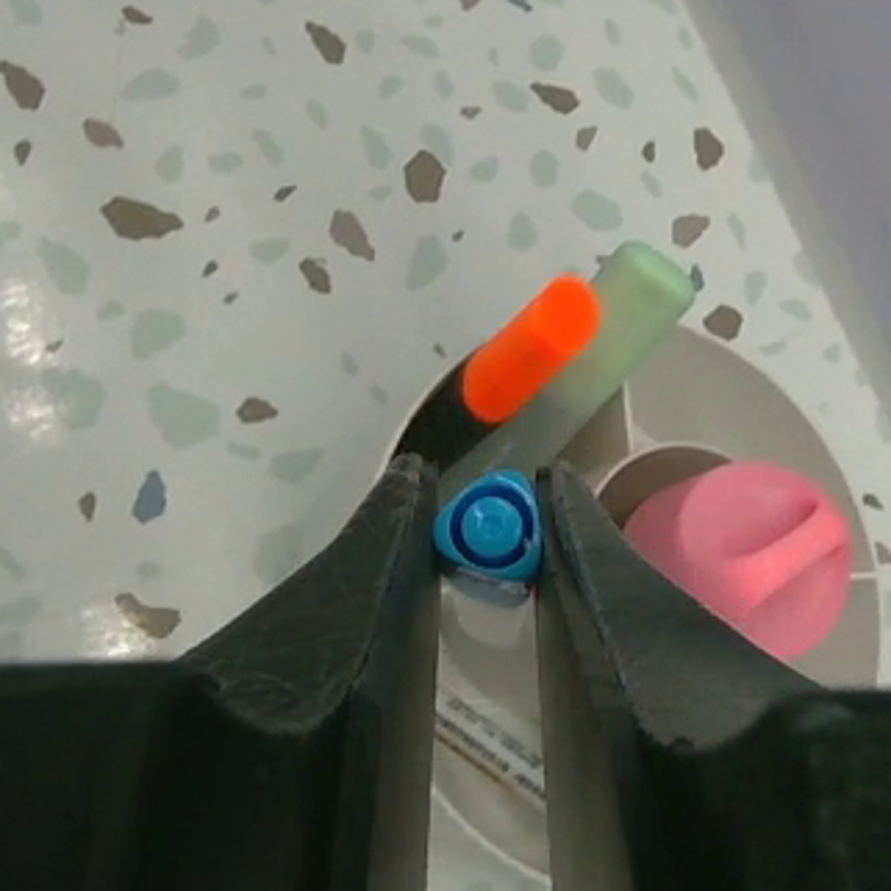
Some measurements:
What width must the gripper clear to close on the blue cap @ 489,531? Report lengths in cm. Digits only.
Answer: 1.2
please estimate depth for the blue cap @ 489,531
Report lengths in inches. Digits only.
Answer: 4.7
